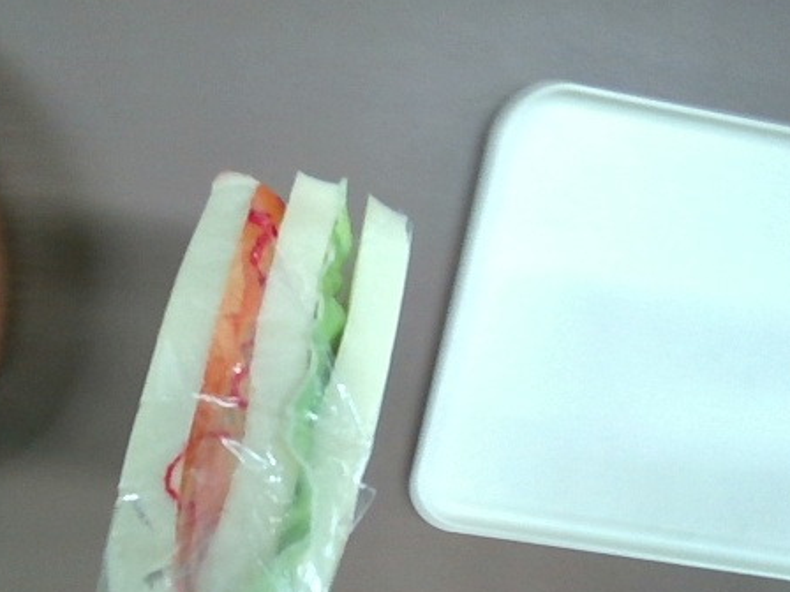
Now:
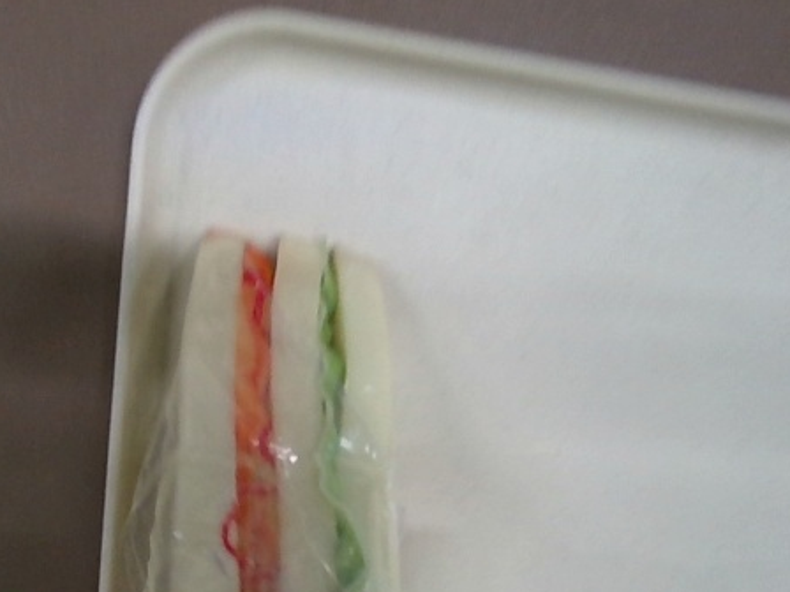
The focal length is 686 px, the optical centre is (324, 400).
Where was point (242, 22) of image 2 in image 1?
[549, 83]
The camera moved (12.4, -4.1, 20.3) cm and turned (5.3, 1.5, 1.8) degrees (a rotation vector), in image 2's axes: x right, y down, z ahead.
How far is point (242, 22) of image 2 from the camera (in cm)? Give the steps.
Match in image 1: (549, 83)
Lens distortion: small
Corrected for the turn = (549, 83) rotated by (-5.3, -1.5, -1.8) degrees = (513, 153)
Shift in x = 513 - 242 = 271 px
Pixels from centre = 513 - 324 = 189 px
Depth = (focal length * move right - pixels from centre * move ahead) / shift = (686 * 12.4 - 189 * 20.3) / 271 = (8506.4 - 3836.7) / 271 = 4669.7 / 271 = 17.2 cm
